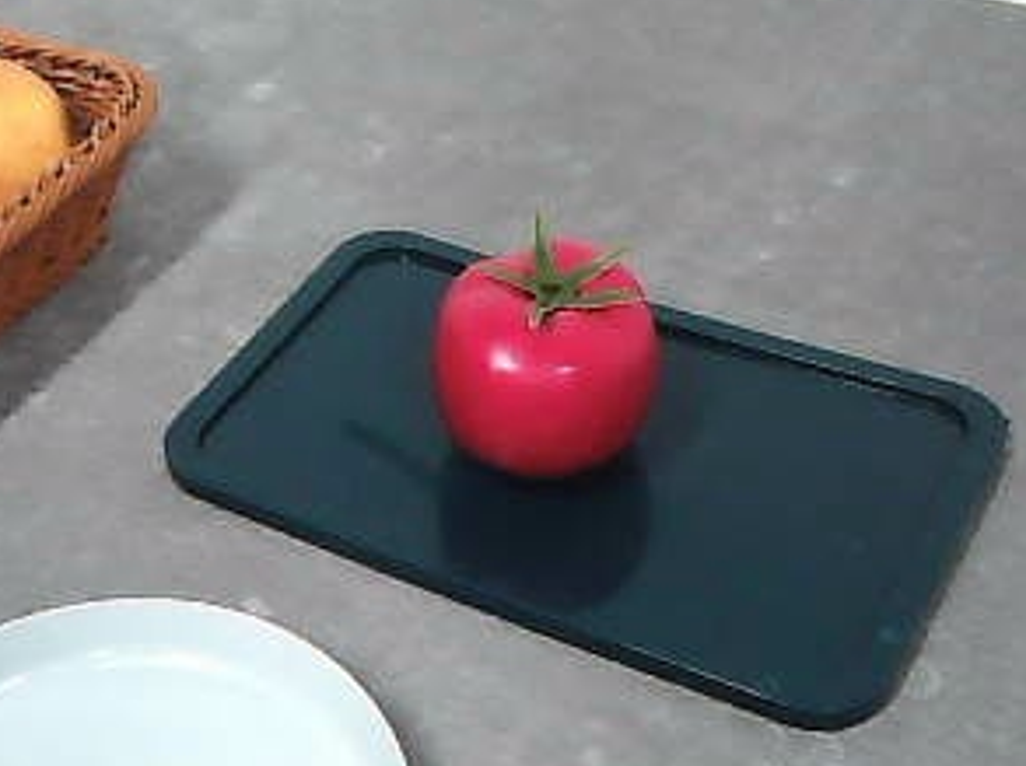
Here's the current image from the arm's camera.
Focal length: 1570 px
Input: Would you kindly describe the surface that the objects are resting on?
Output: They are resting on a grey, slightly mottled surface.
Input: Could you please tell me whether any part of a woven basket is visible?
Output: Yes, part of a brown woven basket is visible at the upper left.
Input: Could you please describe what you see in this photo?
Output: A shiny red tomato with a green stem sits on a dark rectangular tray with rounded corners. Part of a pale plate is visible at the lower left, and at the upper left is a brown woven basket holding something round and orange-yellow. Everything rests on a grey surface.
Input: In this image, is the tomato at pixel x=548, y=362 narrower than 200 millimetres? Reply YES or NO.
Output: YES
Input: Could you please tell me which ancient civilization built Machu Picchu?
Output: The Inca
